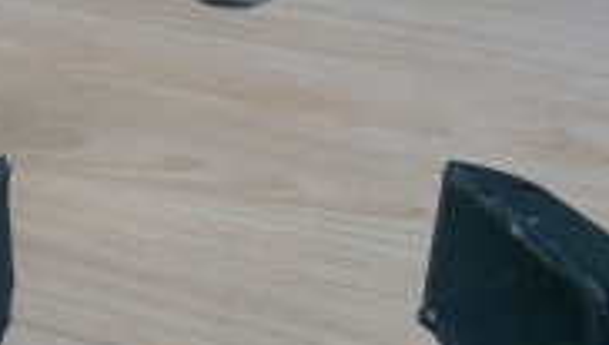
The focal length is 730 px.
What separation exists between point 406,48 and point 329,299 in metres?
0.186

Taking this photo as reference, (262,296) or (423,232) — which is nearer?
(262,296)

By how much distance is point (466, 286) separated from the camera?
9.9 cm

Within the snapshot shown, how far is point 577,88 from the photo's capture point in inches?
14.90

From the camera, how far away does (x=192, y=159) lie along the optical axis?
0.944 feet

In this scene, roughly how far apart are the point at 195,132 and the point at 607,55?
0.230 m

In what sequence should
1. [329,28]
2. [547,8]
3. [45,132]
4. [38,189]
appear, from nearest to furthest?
[38,189] < [45,132] < [329,28] < [547,8]

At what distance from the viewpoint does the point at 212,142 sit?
0.299m

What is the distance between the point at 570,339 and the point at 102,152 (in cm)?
23.2

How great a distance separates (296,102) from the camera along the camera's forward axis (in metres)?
0.334

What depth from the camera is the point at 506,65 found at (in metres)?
0.388

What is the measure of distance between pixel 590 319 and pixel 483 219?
0.022 meters

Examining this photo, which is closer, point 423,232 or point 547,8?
point 423,232

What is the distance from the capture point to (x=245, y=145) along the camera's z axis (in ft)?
0.990

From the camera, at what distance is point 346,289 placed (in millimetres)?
246

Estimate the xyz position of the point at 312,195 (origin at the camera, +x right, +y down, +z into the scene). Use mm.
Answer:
(2, 9, 282)

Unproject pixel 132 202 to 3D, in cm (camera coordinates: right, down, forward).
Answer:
(-6.3, 1.1, 26.1)

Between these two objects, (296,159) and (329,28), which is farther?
(329,28)

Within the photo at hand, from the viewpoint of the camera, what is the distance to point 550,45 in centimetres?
41.3

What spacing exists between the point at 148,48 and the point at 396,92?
0.120 metres

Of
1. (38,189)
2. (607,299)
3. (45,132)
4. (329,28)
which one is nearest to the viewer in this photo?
(607,299)

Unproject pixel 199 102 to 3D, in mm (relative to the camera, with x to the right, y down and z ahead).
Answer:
(-47, -31, 322)

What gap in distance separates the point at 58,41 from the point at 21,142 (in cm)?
8.6
